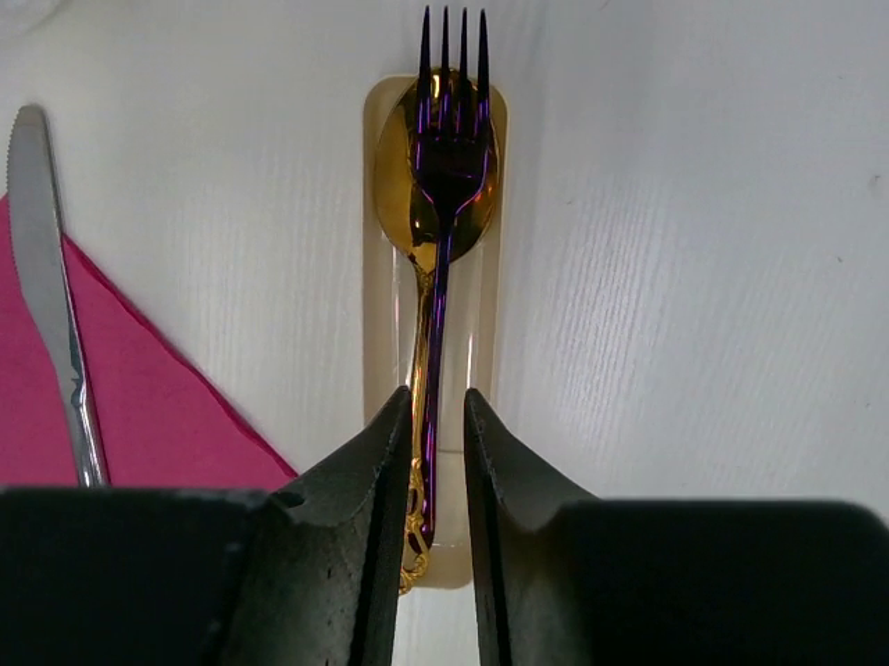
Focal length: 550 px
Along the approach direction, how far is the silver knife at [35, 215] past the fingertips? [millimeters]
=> 88 mm.
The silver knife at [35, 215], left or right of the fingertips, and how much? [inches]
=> Left by 6.3 in.
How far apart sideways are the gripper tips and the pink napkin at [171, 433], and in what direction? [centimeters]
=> Left by 11.9 cm.
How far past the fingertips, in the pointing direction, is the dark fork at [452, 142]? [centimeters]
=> 7.8 cm.
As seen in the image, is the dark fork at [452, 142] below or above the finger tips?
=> Above.
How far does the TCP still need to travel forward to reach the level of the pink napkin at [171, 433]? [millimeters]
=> 37 mm.
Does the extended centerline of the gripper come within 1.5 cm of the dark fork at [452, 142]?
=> No.
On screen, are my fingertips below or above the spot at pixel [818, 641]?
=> Above.
